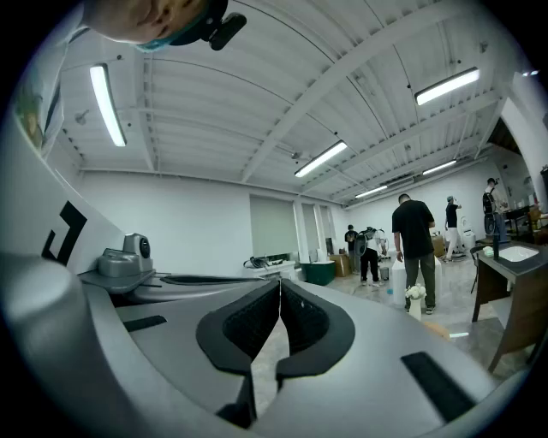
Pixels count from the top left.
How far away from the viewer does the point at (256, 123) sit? About 1.67 metres
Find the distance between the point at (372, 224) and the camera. About 4.80 metres
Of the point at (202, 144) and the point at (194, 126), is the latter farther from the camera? No
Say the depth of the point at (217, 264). About 2.40 metres
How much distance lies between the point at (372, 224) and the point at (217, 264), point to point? About 5.77 metres
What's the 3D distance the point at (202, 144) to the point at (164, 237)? About 1.85 metres
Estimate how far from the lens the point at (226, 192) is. About 2.86 metres
